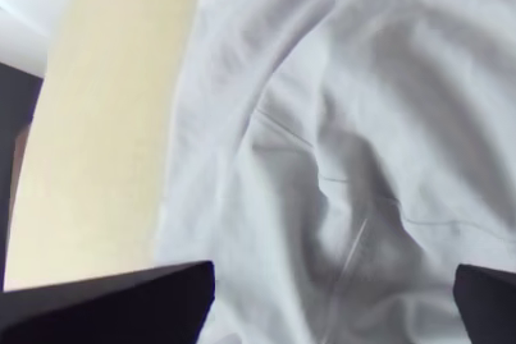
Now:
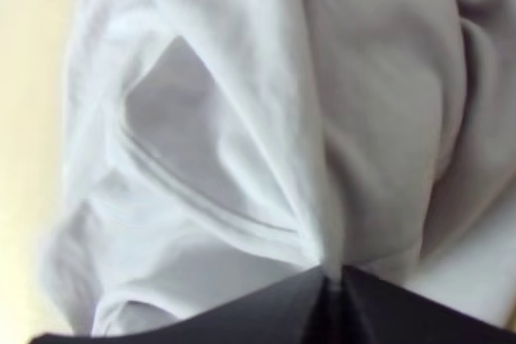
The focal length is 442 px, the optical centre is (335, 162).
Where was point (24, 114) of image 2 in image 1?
[108, 135]
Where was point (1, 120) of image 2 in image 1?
[74, 132]
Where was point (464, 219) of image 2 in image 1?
out of view
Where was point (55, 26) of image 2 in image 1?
[157, 48]
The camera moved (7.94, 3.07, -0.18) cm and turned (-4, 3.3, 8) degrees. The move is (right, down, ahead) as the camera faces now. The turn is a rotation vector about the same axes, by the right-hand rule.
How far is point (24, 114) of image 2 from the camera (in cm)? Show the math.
Same point in image 1: (108, 135)
Lens distortion: too large to triangulate
Depth by eye: about 37.9 cm
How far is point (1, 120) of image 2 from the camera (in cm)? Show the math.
Same point in image 1: (74, 132)
Lens distortion: too large to triangulate
Depth by eye: about 42.0 cm
